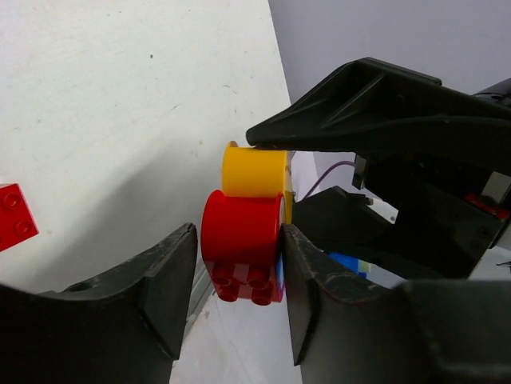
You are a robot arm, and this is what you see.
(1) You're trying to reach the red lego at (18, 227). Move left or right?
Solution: Left.
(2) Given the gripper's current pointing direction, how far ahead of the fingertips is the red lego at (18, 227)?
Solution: Around 1.1cm.
